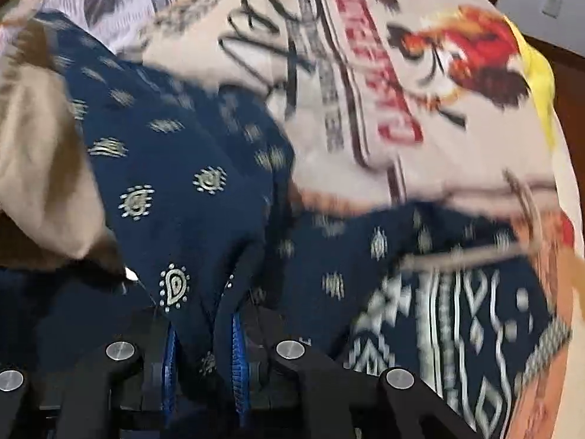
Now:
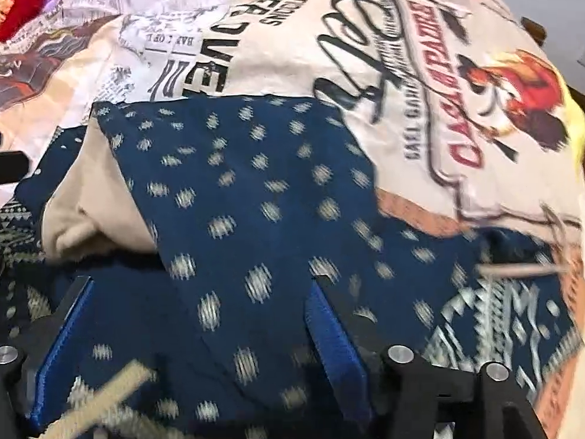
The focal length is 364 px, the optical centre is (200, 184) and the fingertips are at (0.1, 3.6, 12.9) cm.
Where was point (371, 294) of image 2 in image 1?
[281, 305]
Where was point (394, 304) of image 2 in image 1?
[313, 319]
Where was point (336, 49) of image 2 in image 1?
[240, 47]
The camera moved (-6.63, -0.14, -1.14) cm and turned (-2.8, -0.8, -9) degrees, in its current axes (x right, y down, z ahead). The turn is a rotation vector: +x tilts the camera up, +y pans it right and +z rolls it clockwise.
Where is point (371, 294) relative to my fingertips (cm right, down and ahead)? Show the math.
Match in image 1: (281, 305)
Lens distortion: too large to triangulate
Depth by eye: about 17.1 cm
Right of the camera: about 9.0 cm
Down from the camera: about 5.8 cm
Offset = (right, down, depth) - fingertips = (9.0, 5.8, 17.1) - (0.1, 3.6, 12.9) = (8.9, 2.2, 4.2) cm
Would the fingertips close on that exact spot? no
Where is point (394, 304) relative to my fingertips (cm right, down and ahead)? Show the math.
Match in image 1: (313, 319)
Lens distortion: too large to triangulate
Depth by eye: about 16.4 cm
Right of the camera: about 10.1 cm
Down from the camera: about 6.3 cm
Offset = (right, down, depth) - fingertips = (10.1, 6.3, 16.4) - (0.1, 3.6, 12.9) = (10.0, 2.7, 3.5) cm
Would the fingertips close on that exact spot? no
